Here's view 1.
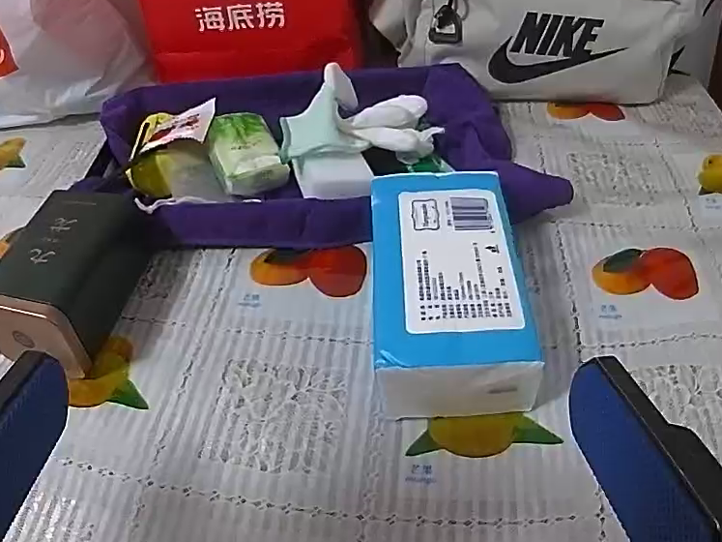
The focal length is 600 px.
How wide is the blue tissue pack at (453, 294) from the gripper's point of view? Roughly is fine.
About 9 cm.
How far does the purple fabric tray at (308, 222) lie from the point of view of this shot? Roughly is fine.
About 43 cm.
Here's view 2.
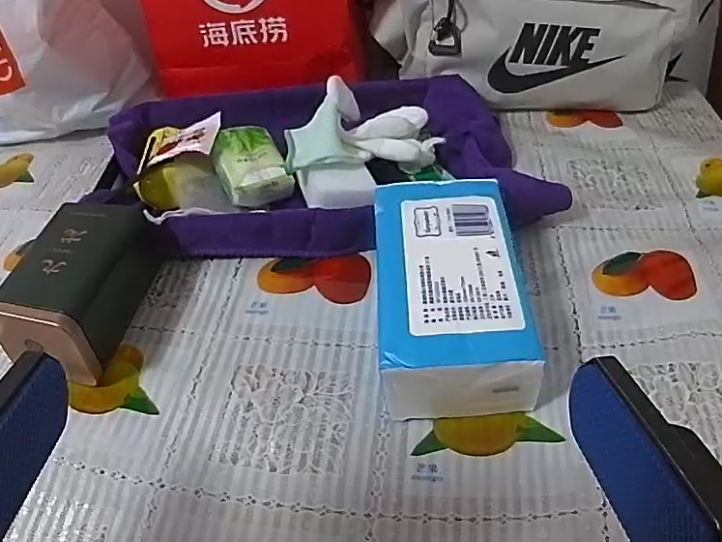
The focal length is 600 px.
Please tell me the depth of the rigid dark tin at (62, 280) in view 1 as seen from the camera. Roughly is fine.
About 35 cm.
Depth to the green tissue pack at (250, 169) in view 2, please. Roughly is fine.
About 50 cm.
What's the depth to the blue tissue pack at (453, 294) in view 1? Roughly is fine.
About 32 cm.
